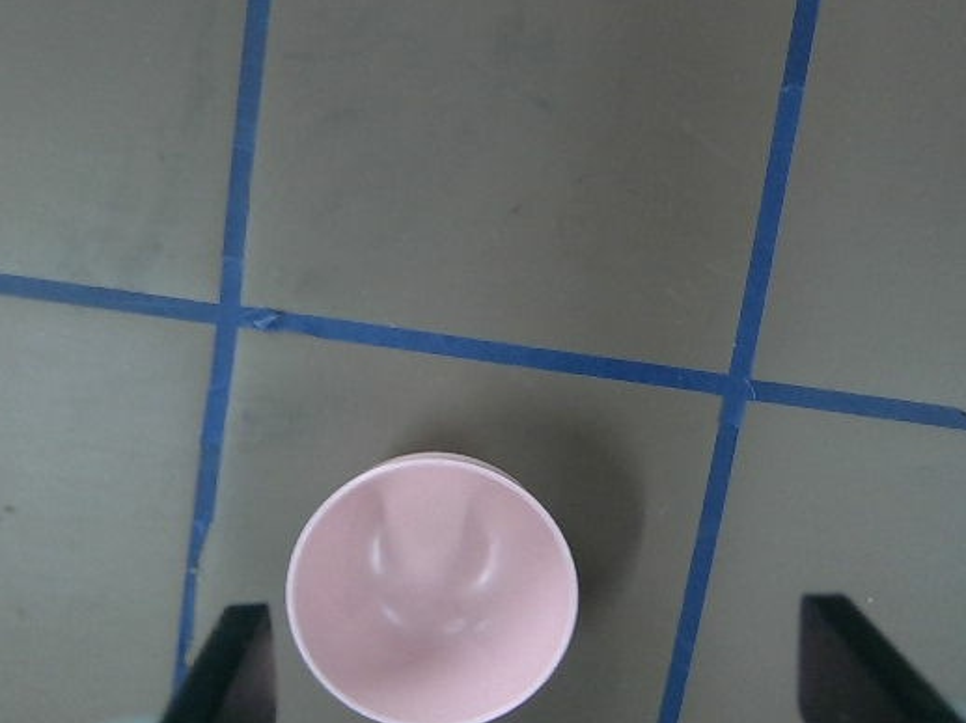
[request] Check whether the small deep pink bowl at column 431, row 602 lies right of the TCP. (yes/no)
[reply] no
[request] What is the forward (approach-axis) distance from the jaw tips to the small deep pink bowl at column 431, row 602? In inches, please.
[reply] Still 9.5in.
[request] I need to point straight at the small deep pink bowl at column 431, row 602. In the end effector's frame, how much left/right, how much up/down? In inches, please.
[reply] Move the gripper 1.2in left and 4.3in down.
